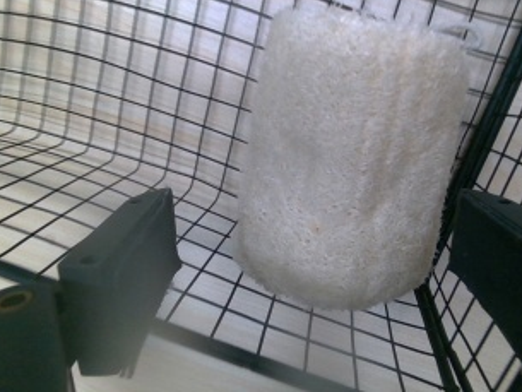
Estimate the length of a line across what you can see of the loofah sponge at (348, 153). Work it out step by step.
True size ≈ 7.3 cm
Endpoints: (316, 304), (377, 21)
Size in the image = √((377 − 316)² + (304 − 21)²) = 289 px
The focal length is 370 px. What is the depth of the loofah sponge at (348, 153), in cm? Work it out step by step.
Distance from the camera = focal length × true size / size in the image = 370 × 7.3 / 289 = 9.3 cm
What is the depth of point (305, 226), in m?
0.098
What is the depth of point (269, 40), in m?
0.101
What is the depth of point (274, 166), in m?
0.103
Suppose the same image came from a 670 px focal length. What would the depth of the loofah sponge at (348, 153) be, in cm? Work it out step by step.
Distance from the camera = focal length × true size / size in the image = 670 × 7.3 / 289 = 16.9 cm
